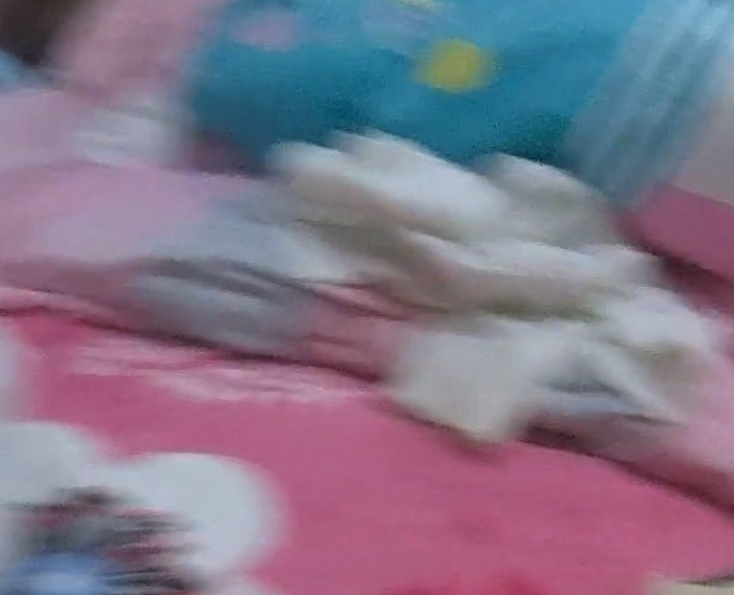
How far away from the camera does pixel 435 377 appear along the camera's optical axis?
52.9cm

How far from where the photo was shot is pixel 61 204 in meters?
0.621

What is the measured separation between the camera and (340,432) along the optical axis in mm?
482

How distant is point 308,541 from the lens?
38.6 centimetres

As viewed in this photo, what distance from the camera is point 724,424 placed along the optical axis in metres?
0.490

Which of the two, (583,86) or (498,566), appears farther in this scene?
(583,86)

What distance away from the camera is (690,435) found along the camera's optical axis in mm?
491

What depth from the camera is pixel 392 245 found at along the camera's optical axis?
22.31 inches

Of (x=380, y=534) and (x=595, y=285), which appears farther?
(x=595, y=285)

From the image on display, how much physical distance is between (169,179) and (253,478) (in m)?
0.340

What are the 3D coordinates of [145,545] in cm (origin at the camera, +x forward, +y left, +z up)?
(35.8, 10.8, -12.0)

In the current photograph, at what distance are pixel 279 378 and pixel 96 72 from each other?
548 mm

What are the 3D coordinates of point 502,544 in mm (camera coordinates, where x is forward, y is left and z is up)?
(412, -77, -132)

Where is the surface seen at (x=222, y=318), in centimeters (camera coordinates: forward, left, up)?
(55.5, 10.2, -1.5)

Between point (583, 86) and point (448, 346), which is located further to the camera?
point (583, 86)

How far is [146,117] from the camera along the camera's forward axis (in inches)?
31.85

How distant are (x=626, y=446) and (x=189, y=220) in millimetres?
360

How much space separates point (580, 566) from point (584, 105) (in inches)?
15.16

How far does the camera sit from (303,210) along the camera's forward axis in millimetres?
600

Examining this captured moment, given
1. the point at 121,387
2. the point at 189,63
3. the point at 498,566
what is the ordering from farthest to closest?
the point at 189,63 > the point at 121,387 > the point at 498,566

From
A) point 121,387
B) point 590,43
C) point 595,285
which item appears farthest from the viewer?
point 590,43

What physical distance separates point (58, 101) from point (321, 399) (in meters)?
0.499

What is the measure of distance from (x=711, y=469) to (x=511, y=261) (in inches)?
7.66
